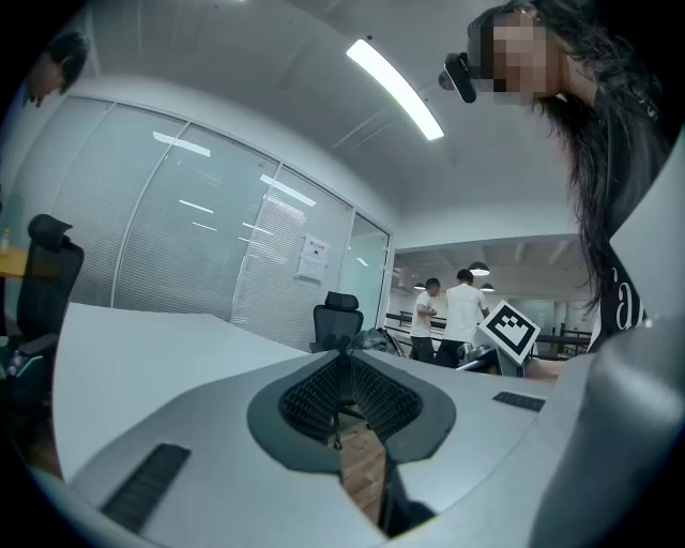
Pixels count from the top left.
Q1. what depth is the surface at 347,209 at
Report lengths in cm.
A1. 207.4 centimetres

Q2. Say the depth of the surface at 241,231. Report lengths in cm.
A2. 127.8 centimetres

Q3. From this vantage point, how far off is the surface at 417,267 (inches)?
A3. 131.9 inches

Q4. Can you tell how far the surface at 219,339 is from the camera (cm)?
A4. 67.5 centimetres

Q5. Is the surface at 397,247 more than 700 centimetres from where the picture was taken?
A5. no

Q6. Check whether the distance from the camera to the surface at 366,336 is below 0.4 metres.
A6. yes

